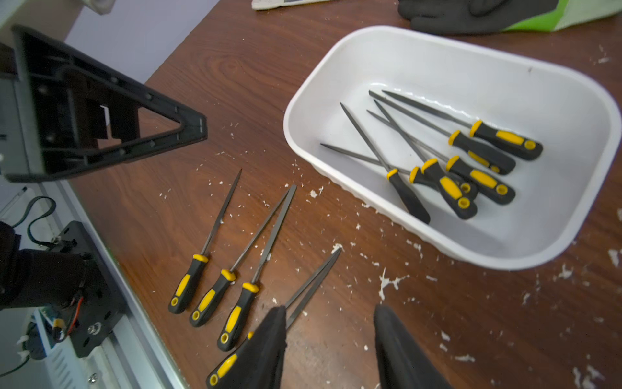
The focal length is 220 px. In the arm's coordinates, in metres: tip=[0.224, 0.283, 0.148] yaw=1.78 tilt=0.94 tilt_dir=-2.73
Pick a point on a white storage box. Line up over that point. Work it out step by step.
White storage box: at (534, 98)
Where the gripper would land: (357, 313)
Error right in the image ≈ 0.168 m
Error up in the image ≈ 0.156 m
Image right, in the arm's axes = (cos(yaw), sin(yaw)) = (cos(1.78), sin(1.78)) = (-0.208, 0.978)
Image up, in the arm's axes = (-sin(yaw), cos(yaw)) = (-0.978, -0.208)
Move = error right × image right + error up × image up = 0.168 × (-0.208, 0.978) + 0.156 × (-0.978, -0.208) = (-0.188, 0.132) m
Target = tip + move = (0.224, 0.283) + (-0.188, 0.132) = (0.036, 0.415) m
Length of the move = √((-0.188)² + 0.132²) = 0.230 m
Already lined up (within 0.02 m)? 0.230 ≥ 0.02, so no
